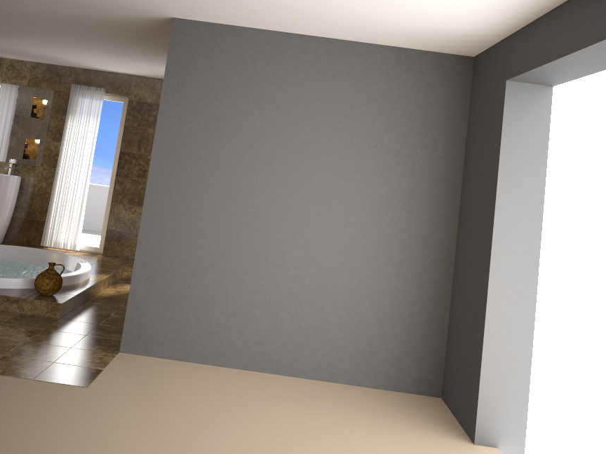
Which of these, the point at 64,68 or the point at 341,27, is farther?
the point at 64,68

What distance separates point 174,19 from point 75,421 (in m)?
2.75

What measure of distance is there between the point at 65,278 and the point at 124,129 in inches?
119

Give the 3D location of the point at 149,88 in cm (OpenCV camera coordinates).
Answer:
(-213, -189, 819)

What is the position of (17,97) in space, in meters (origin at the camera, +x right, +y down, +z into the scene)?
(-3.97, -1.77, 8.13)

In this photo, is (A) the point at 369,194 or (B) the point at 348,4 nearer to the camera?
(B) the point at 348,4

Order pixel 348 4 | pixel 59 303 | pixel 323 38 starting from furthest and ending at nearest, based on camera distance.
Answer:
pixel 59 303, pixel 323 38, pixel 348 4

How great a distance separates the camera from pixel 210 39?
4.44 meters

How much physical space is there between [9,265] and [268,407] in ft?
12.6

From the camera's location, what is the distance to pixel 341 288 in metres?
4.64

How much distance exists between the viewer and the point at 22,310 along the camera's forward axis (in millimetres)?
5193

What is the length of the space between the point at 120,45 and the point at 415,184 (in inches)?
134

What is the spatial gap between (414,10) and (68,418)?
2.98 meters

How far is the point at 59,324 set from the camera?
5.07 metres

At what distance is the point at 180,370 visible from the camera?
4.44 meters

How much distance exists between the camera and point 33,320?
506 cm

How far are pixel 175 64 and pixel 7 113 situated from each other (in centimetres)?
486

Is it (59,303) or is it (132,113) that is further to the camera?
(132,113)

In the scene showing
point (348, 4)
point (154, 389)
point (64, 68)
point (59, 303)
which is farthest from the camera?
point (64, 68)

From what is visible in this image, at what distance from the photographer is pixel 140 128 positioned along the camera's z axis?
8.24 m

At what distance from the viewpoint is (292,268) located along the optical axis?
182 inches

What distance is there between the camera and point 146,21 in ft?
15.3

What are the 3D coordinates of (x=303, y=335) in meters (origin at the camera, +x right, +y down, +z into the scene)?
(0.00, 0.76, 4.66)
